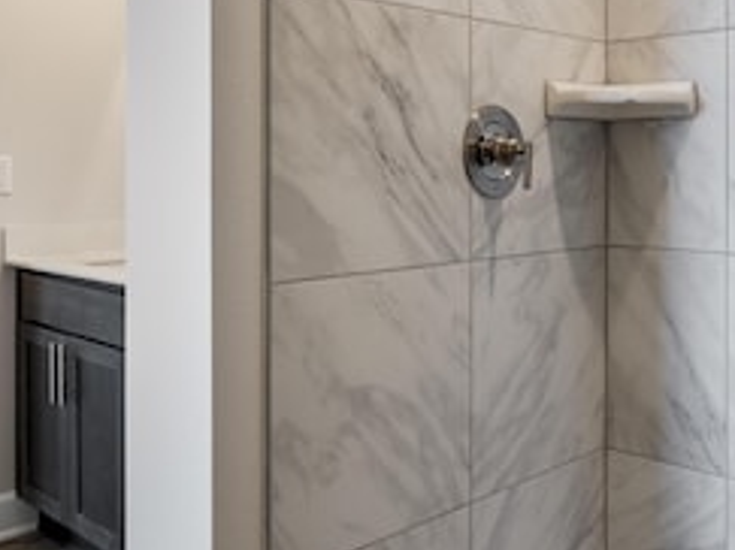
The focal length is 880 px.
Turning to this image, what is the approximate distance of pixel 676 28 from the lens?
1.52 meters

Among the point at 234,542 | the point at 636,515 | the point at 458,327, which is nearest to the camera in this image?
the point at 234,542

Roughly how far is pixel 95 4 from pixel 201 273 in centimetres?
215

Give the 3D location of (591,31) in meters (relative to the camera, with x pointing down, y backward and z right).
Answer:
(-0.46, -1.60, 0.43)

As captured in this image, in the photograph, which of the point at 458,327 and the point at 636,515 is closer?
the point at 458,327

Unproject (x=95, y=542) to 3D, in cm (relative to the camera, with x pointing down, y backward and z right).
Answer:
(72, -263, -74)

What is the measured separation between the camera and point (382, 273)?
4.30 ft

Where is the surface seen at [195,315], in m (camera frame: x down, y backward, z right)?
(0.05, -1.17, -0.21)

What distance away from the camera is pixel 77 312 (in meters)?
2.61

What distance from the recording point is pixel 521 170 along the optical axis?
1.49 metres

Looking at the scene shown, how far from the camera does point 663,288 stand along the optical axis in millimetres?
1604

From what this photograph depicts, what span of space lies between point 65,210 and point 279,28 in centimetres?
205

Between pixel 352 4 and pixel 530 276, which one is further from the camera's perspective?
pixel 530 276

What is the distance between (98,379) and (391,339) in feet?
4.72

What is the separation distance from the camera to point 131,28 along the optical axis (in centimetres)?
121

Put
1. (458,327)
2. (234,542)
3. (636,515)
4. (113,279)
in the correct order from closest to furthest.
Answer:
(234,542) < (458,327) < (636,515) < (113,279)

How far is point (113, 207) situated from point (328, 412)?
81.1 inches

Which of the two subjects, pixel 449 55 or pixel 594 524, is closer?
pixel 449 55

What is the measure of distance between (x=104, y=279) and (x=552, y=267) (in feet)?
4.36

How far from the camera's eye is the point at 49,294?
274 cm

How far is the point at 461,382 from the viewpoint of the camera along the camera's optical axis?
144cm

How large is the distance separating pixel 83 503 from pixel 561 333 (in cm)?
163

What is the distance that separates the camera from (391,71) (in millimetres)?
1282
